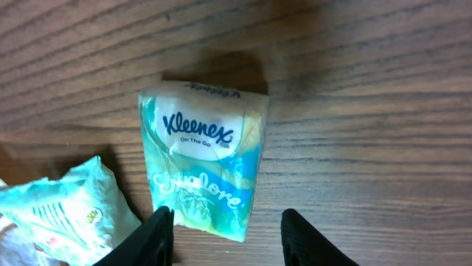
### Suppose a straight sweep across the picture passes the small teal pack at (203, 119) and then the wipes packet at (71, 213). Does it end on the right or left side?
left

### If someone who confuses left with right were asked to point at the object on the left here, which would they point at, the small teal pack at (203, 119) or the wipes packet at (71, 213)?
the small teal pack

